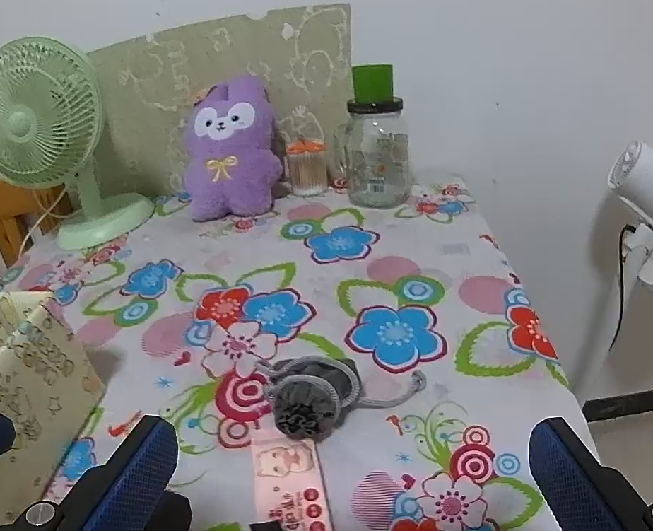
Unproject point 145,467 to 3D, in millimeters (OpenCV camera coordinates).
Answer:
(-43, 46, 88)

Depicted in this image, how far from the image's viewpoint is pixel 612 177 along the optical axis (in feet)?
1.888

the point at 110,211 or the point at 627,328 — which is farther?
the point at 627,328

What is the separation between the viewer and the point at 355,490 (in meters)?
0.225

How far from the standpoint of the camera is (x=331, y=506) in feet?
0.713

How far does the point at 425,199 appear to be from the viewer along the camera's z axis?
1.926ft

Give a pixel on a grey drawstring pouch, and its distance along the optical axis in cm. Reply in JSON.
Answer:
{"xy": [310, 397], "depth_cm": 24.3}

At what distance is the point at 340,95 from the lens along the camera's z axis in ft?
2.108

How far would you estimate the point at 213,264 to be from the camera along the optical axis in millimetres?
481

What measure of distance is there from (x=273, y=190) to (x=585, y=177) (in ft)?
1.778

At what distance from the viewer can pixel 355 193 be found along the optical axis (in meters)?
0.572

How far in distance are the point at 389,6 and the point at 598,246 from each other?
58.3cm

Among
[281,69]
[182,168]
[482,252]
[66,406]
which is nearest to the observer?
[66,406]

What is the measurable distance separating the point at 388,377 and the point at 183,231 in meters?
0.387

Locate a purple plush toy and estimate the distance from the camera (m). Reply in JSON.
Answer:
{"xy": [232, 150], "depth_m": 0.570}

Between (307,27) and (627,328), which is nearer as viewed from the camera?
(307,27)

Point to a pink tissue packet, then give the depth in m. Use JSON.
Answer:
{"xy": [294, 489], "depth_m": 0.218}

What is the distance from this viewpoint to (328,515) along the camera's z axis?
20.4 centimetres

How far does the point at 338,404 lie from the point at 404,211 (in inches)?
14.00

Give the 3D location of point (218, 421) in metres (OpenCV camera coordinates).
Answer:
(-0.075, 0.106, 0.280)
